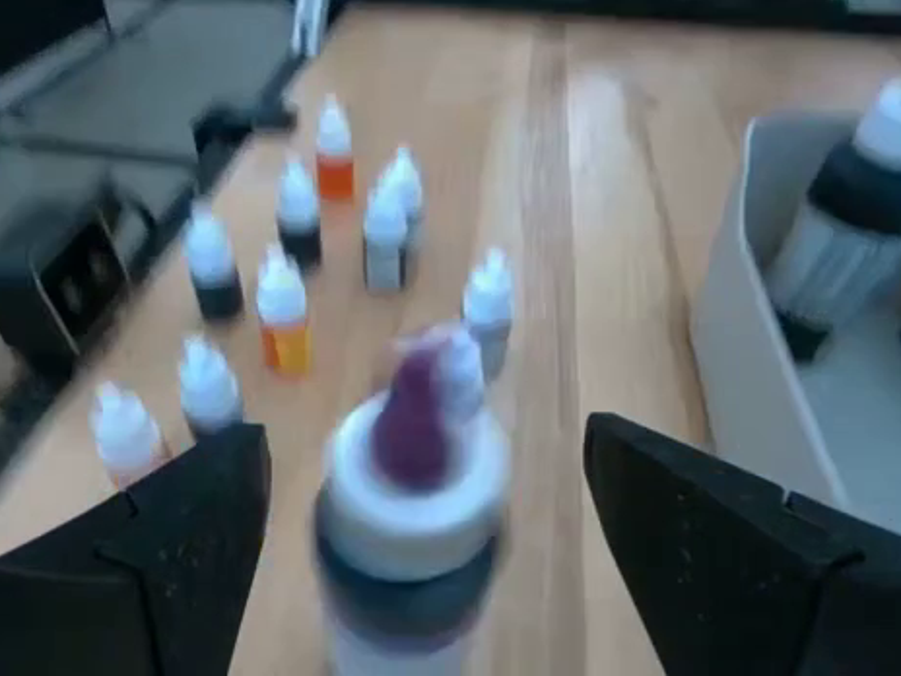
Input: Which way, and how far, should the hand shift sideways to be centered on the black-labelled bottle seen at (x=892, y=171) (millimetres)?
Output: 143 millimetres to the right.
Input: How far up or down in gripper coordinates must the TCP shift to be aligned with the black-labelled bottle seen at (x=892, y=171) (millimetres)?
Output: 35 millimetres up.
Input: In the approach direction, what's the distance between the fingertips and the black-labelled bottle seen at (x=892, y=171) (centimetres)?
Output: Roughly 9 centimetres.
